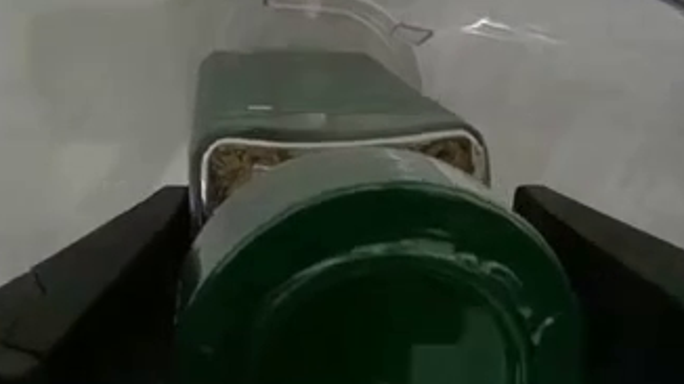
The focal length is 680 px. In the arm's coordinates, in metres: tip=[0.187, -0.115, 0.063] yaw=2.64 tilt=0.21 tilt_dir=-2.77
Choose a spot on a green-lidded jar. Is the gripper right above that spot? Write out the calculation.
Green-lidded jar: pixel (378, 330)
Going straight down, the gripper lands at: (356, 215)
Error right in the image ≈ -0.005 m (measured in the arm's xy plane; from this camera angle, the point appears right of the landing spot)
Error up in the image ≈ -0.002 m
Image right, in the arm's axes = (cos(yaw), sin(yaw)) = (cos(2.64), sin(2.64)) = (-0.877, 0.481)
Image up, in the arm's axes = (-sin(yaw), cos(yaw)) = (-0.481, -0.877)
Move = error right × image right + error up × image up = -0.005 × (-0.877, 0.481) + (-0.002) × (-0.481, -0.877) = (0.005, -0.001) m
Goal = tip + move = (0.187, -0.115) + (0.005, -0.001) = (0.192, -0.116) m
Length of the move = √(0.005² + (-0.001)²) = 0.005 m
Lined up (within 0.02 m)? 0.005 < 0.02, so yes
